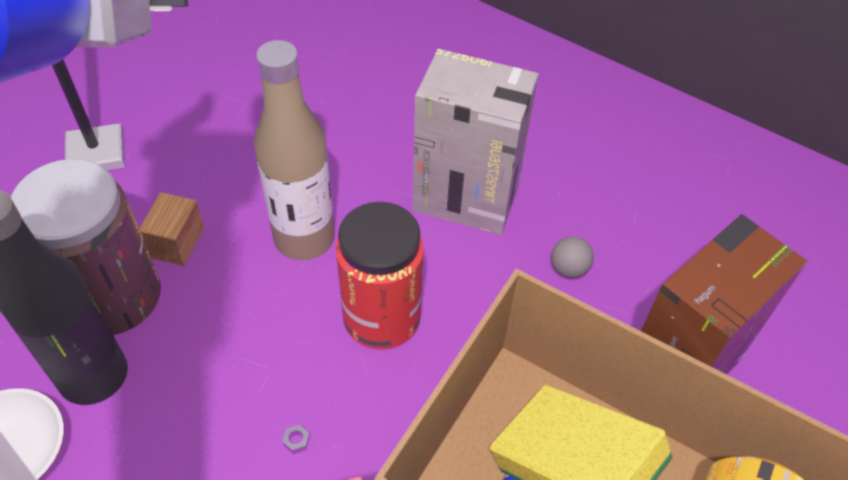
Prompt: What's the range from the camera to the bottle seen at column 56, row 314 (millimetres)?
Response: The bottle seen at column 56, row 314 sits about 607 mm away.

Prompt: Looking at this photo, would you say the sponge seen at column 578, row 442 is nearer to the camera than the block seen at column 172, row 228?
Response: yes

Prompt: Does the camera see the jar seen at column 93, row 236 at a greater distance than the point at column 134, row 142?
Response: no

